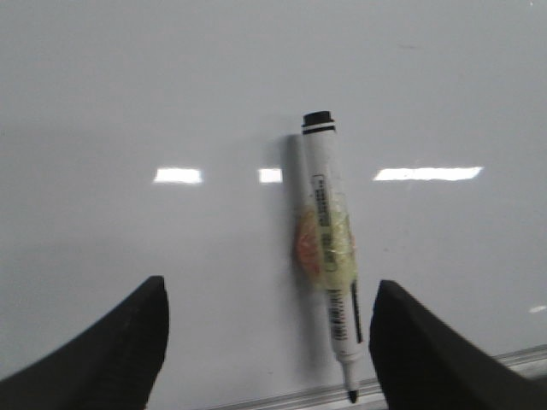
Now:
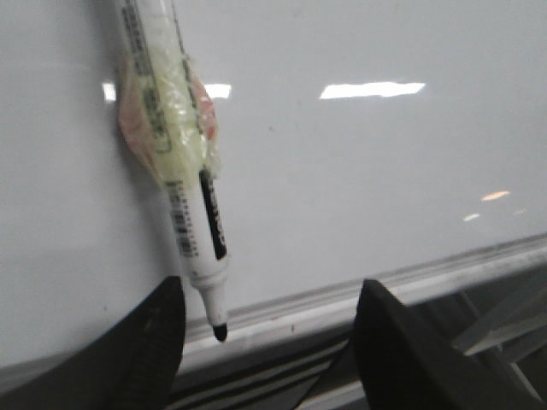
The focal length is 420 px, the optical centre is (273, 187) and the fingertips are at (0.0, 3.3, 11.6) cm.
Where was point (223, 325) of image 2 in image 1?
[355, 391]
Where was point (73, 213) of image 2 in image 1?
[260, 305]
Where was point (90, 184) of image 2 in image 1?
[272, 286]
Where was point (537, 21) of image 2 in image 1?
out of view
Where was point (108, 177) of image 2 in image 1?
[283, 282]
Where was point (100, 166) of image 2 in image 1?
[279, 275]
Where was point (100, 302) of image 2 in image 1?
[269, 368]
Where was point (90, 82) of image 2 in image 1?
[279, 223]
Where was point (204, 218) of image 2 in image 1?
[352, 314]
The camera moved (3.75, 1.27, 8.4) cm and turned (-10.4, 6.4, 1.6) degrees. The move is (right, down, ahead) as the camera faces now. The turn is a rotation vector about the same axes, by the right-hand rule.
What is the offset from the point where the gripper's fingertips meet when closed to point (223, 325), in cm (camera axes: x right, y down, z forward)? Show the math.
Same point in image 1: (355, 391)
Lens distortion: small
With the camera's turn undone = (355, 391) rotated by (10.4, -6.4, -1.6) degrees = (307, 300)
Shift in x = 307 - 223 = 84 px
Pixels from centre = 307 - 273 = 34 px
Depth = (focal length * move right - pixels from centre * move ahead) / shift = (420 * 3.75 - 34 * 8.4) / 84 = (1575 - 285.6) / 84 = 1289.4 / 84 = 15.4 cm
Right of the camera = (x - centre x) * depth / focal length = (223 - 273) * 15.4 / 420 = -1.8 cm
Down from the camera = (y - centre y) * depth / focal length = (325 - 187) * 15.4 / 420 = 5.1 cm
Offset = (right, down, depth) - fingertips = (-1.8, 5.1, 15.4) - (0.0, 3.3, 11.6) = (-1.8, 1.8, 3.8) cm
Would the fingertips close on that exact spot? no
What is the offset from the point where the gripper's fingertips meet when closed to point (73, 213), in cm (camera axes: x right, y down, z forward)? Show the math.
Same point in image 1: (260, 305)
Lens distortion: small
With the camera's turn undone = (260, 305) rotated by (10.4, -6.4, -1.6) degrees = (216, 227)
Shift in x = 216 - 73 = 143 px
Pixels from centre = 216 - 273 = -57 px
Depth = (focal length * move right - pixels from centre * move ahead) / shift = (420 * 3.75 - (-57) * 8.4) / 143 = (1575 - (-478.8)) / 143 = 2053.8 / 143 = 14.4 cm
Right of the camera = (x - centre x) * depth / focal length = (73 - 273) * 14.4 / 420 = -6.9 cm
Down from the camera = (y - centre y) * depth / focal length = (213 - 187) * 14.4 / 420 = 0.9 cm
Offset = (right, down, depth) - fingertips = (-6.9, 0.9, 14.4) - (0.0, 3.3, 11.6) = (-6.9, -2.4, 2.8) cm
Would the fingertips close on that exact spot? no
